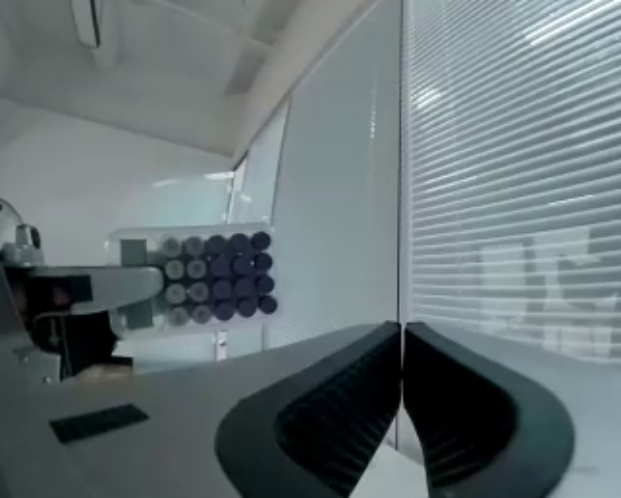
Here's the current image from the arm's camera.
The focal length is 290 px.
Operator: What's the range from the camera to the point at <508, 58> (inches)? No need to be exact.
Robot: 16 inches
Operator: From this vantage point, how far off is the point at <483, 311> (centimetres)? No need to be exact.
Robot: 48 centimetres
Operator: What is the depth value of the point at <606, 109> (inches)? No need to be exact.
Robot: 10 inches
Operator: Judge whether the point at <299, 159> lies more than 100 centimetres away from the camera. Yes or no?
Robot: yes
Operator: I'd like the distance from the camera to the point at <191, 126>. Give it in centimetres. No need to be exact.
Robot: 314 centimetres
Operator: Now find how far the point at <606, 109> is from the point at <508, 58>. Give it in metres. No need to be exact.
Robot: 0.24 metres
